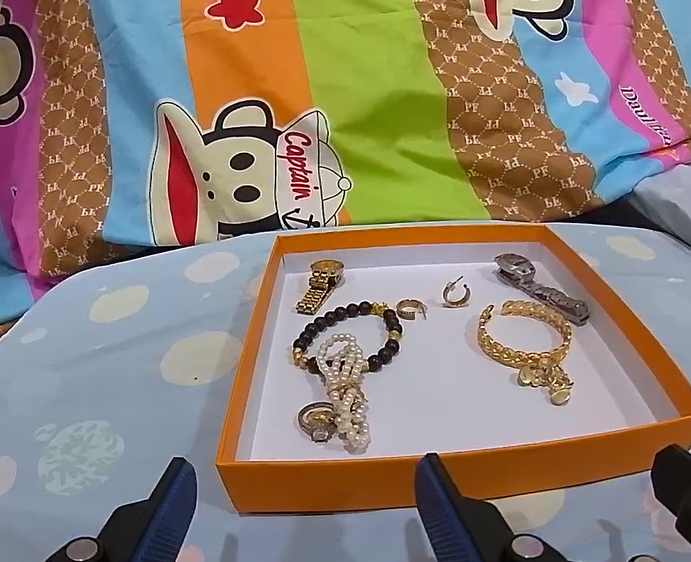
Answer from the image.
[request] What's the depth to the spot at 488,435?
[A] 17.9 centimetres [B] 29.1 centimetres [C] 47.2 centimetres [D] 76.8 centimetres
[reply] [A] 17.9 centimetres
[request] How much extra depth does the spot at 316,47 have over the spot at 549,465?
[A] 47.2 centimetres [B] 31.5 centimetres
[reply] [B] 31.5 centimetres
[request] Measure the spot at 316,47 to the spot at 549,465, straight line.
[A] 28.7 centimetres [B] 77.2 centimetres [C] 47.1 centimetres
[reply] [C] 47.1 centimetres
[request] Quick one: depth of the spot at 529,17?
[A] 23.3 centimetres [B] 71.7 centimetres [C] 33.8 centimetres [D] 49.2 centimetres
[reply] [D] 49.2 centimetres
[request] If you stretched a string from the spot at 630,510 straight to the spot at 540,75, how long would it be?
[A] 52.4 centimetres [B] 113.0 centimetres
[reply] [A] 52.4 centimetres
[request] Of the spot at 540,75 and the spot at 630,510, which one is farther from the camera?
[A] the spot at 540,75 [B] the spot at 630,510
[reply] [A] the spot at 540,75
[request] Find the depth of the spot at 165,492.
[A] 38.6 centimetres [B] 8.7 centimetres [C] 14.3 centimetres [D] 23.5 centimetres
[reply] [B] 8.7 centimetres
